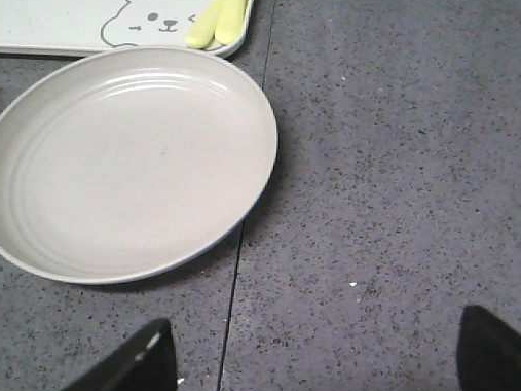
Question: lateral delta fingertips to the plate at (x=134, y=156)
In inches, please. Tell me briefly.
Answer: Roughly 5.1 inches left for the plate at (x=134, y=156).

